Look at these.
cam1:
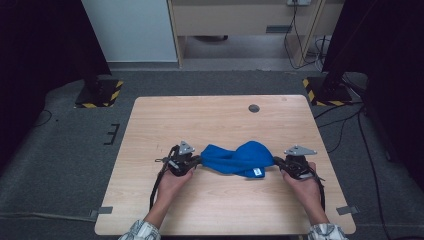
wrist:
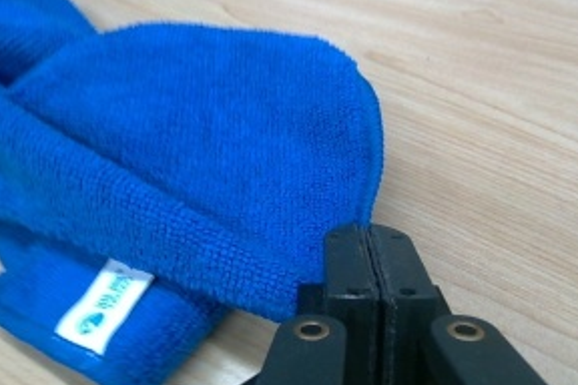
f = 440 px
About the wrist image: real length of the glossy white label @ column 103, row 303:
1.0 inches.
